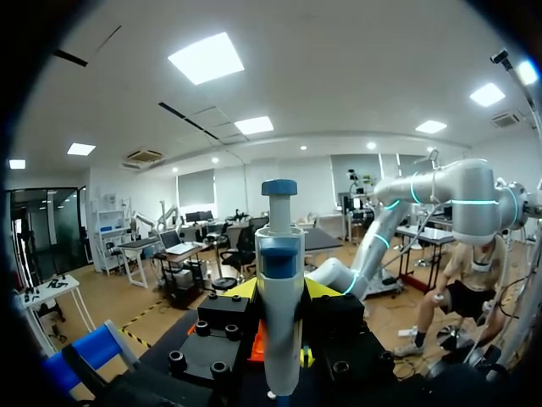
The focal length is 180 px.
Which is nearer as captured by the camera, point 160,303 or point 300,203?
point 160,303

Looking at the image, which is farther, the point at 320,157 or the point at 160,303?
the point at 320,157

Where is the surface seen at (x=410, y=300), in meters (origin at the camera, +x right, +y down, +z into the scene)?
(1.525, 1.032, 1.493)

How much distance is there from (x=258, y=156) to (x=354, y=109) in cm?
295.5

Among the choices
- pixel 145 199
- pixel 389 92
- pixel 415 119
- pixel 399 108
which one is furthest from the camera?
pixel 145 199

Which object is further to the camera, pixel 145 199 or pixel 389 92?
pixel 145 199

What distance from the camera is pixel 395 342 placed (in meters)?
0.988

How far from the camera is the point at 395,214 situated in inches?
21.77

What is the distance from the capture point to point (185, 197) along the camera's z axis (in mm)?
5439

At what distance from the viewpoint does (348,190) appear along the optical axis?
507.7 centimetres

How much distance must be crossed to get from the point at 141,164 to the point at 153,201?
4.815ft

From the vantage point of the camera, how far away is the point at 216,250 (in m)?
2.535

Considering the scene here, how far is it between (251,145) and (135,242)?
125.11 inches

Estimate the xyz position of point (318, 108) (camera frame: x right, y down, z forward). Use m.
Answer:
(0.617, -1.627, 2.437)

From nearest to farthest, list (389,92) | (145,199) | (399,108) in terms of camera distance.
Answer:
(389,92)
(399,108)
(145,199)

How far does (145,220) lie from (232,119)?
6.970 feet

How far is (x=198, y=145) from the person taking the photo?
3.480m

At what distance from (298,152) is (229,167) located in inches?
85.28

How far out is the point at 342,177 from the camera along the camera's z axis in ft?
16.648

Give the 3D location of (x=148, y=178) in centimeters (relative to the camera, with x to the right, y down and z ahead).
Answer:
(-415.2, -106.4, 454.0)

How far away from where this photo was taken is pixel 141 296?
196.4 centimetres

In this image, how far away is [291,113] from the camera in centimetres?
259.7

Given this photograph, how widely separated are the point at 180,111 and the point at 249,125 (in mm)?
1219
